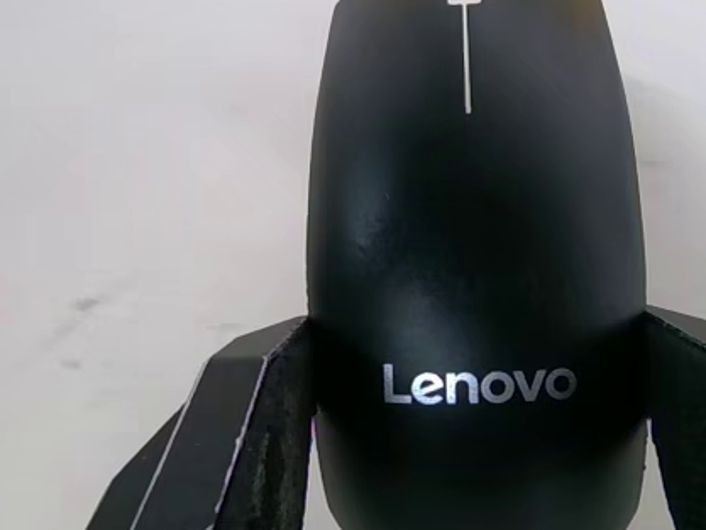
[request] Say the depth of the cover at x=473, y=253. Answer in cm.
[reply] 8.7
[request] Is the point at x=70, y=385 at less than 30 centimeters from the camera?
[reply] Yes.
[request] Next: the point at x=486, y=439 or the point at x=498, y=22, which is closer to the camera?
[reply] point at x=486, y=439
[request] Tell me the distance from the viewpoint to the point at x=197, y=503. Answer in cm.
[reply] 5.8
